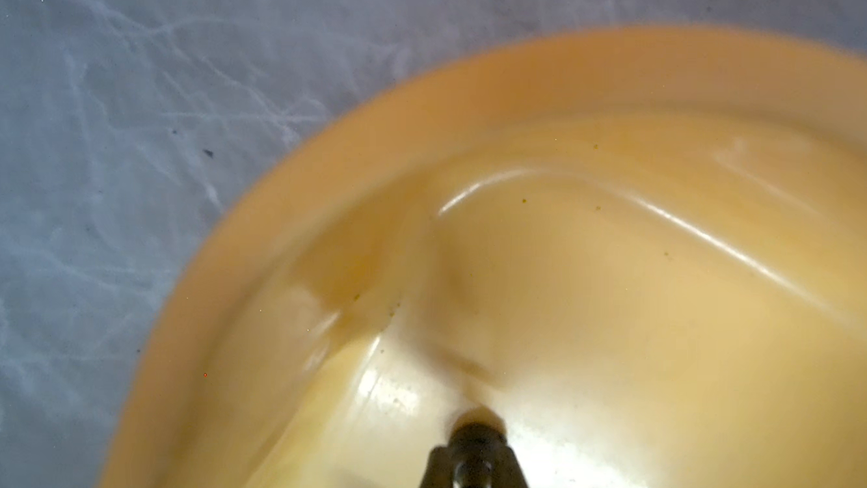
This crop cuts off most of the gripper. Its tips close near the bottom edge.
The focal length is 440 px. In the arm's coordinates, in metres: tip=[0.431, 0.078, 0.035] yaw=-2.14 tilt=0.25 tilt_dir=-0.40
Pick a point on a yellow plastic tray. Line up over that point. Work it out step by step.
Yellow plastic tray: pixel (743, 380)
Where the gripper would land: (473, 413)
Error right in the image ≈ 0.068 m
Error up in the image ≈ 0.011 m
Image right, in the arm's axes = (cos(yaw), sin(yaw)) = (cos(-2.14), sin(-2.14)) = (-0.539, -0.842)
Image up, in the arm's axes = (-sin(yaw), cos(yaw)) = (0.842, -0.539)
Move = error right * image right + error up * image up = 0.068 * (-0.539, -0.842) + 0.011 * (0.842, -0.539) = (-0.027, -0.063) m
Goal = tip + move = (0.431, 0.078) + (-0.027, -0.063) = (0.404, 0.015) m
Length of the move = sqrt((-0.027)^2 + (-0.063)^2) = 0.069 m
Lined up before moving (within 0.02 m)? 0.069 >= 0.02, so no
